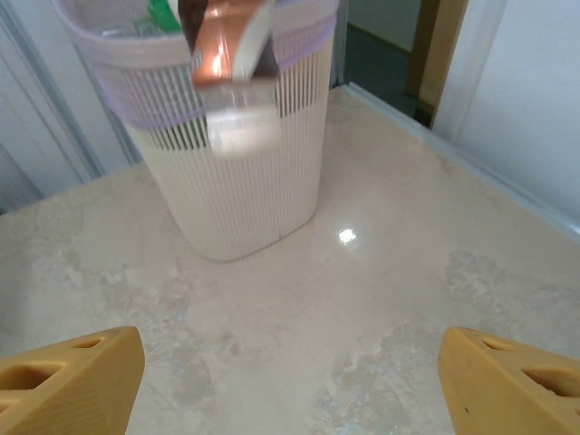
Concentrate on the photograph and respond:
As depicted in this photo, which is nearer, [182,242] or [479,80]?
[182,242]

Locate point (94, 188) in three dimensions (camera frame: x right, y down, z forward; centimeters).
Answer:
(-33.1, -4.7, 60.8)

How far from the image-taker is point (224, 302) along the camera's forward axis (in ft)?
1.46

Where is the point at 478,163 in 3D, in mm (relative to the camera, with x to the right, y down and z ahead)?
(319, -87, 595)

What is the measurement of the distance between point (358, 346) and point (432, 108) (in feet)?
1.75

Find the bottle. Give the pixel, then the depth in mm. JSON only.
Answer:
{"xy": [227, 54], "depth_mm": 134}

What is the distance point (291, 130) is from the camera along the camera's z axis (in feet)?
1.24

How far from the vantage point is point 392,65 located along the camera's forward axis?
2545mm

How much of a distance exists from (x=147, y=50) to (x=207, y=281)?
0.30m

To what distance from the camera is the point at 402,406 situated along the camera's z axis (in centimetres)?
35.3

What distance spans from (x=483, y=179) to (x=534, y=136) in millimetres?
110

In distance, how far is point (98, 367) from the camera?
0.07 meters

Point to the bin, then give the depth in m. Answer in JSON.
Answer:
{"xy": [236, 173], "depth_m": 0.371}

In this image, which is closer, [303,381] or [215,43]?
[215,43]

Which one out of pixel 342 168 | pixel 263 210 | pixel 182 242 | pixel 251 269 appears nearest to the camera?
pixel 263 210

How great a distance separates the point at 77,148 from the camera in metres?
0.64

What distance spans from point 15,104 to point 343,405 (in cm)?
63.4

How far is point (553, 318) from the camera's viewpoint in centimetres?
40.5

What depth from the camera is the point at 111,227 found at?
0.54 m
